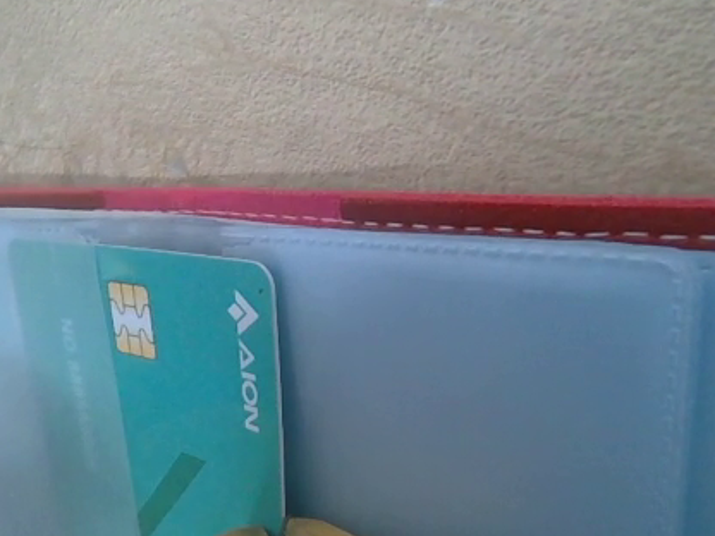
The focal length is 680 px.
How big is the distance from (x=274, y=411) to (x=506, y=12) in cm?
5.2

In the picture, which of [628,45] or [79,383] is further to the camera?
[79,383]

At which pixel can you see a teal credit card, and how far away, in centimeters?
(193, 404), 9.1 centimeters

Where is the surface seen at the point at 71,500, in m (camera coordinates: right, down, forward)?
(-0.051, 0.041, 0.113)

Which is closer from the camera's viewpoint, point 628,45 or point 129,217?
point 628,45

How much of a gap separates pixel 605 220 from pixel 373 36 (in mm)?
32

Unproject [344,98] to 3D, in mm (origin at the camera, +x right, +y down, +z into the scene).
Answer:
(-2, -20, 82)

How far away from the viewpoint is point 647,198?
70mm

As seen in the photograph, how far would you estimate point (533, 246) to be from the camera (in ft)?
0.23

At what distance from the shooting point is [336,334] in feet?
0.27

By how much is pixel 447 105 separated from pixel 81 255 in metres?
0.06

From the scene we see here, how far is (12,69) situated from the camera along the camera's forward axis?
10.8cm

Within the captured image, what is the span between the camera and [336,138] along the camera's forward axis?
0.08 m

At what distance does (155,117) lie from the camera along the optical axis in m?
0.10

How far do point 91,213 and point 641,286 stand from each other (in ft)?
0.26

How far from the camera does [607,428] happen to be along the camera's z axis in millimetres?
69

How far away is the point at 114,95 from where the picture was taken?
99mm
